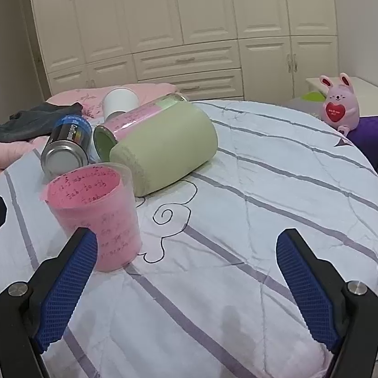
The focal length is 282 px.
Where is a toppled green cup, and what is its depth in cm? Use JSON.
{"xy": [166, 150], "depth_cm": 28.1}
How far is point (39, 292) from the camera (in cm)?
7.0
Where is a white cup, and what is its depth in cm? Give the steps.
Pixel: (120, 104)
Edges: (102, 108), (136, 94)
Span in the image = sqrt((136 - 102)^2 + (108 - 94)^2) = 37 px
Physical span ≈ 6.5 cm
Distance = focal length * physical span / span in the image = 282 * 6.5 / 37 = 49.5 cm
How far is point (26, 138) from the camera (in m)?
1.03
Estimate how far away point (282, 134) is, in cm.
37.3
